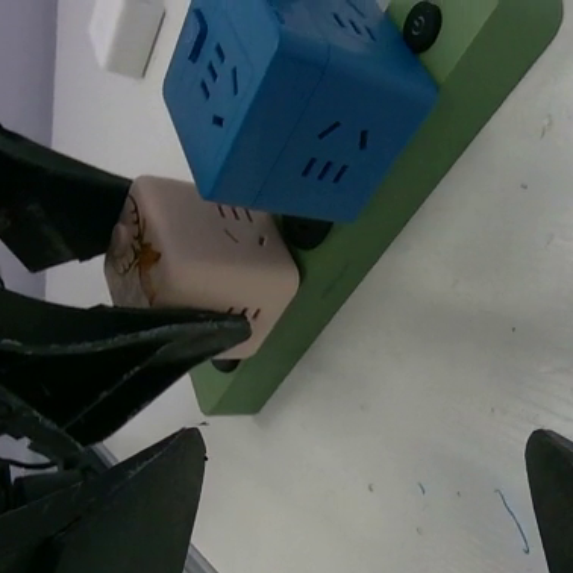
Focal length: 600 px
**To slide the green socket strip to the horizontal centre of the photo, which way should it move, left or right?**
Left.

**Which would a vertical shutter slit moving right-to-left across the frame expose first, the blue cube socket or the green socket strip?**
The green socket strip.

